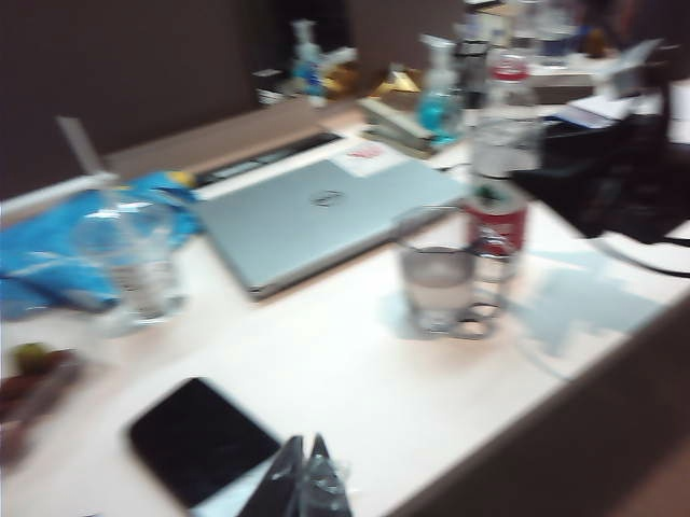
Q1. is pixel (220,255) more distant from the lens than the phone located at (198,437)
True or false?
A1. True.

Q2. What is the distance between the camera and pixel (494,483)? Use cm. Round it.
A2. 113 centimeters.

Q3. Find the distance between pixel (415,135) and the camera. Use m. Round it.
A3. 0.77 meters.

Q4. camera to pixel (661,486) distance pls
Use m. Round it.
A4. 1.07 meters.

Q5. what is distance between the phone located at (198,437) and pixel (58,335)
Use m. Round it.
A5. 0.24 meters.

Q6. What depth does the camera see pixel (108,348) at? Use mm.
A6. 503 millimeters.

